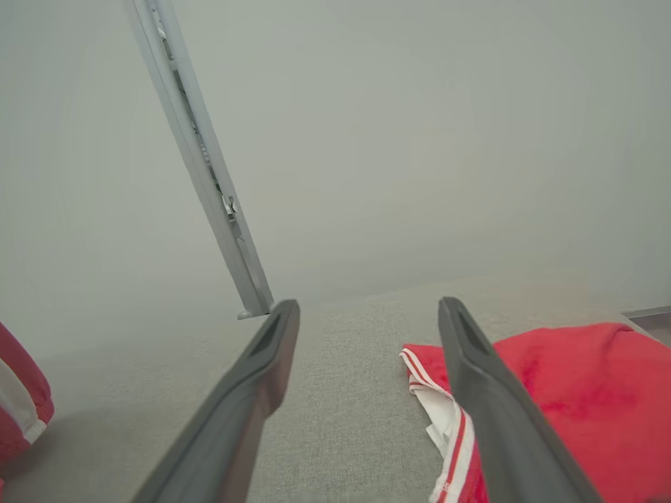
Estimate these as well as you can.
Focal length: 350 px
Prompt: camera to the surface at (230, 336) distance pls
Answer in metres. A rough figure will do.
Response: 0.47

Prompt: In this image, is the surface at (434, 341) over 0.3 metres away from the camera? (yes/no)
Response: yes

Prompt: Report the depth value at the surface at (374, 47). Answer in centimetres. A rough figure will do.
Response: 62

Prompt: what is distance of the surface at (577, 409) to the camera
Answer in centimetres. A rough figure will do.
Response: 21

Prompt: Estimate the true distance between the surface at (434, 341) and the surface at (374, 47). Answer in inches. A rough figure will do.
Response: 20

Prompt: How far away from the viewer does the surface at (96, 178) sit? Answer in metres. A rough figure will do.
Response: 0.73

